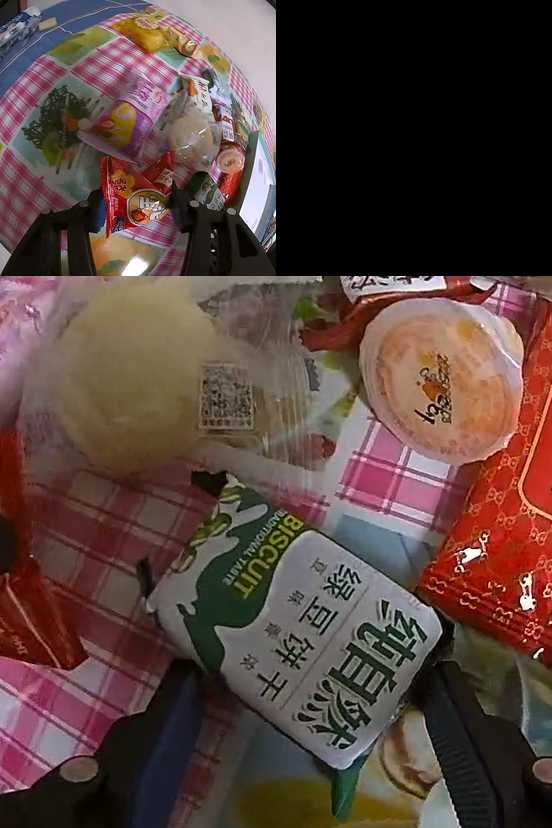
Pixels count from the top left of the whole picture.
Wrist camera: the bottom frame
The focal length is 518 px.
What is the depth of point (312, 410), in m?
0.16
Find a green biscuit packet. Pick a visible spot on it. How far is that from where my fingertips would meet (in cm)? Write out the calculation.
Where the fingertips would meet: pixel (313, 676), depth ≈ 12.9 cm
Green biscuit packet: pixel (301, 624), depth ≈ 11.2 cm
Ahead = object depth − fingertip depth = 11.2 − 12.9 = -1.7 cm
Right of the fingertips ≈ -0.3 cm
Down from the fingertips ≈ -1.7 cm
Distance = √(ahead² + right² + down²) = √((-1.7)² + (-0.3)² + (-1.7)²) = 2.4 cm
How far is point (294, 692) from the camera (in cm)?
10.9
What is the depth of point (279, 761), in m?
0.12
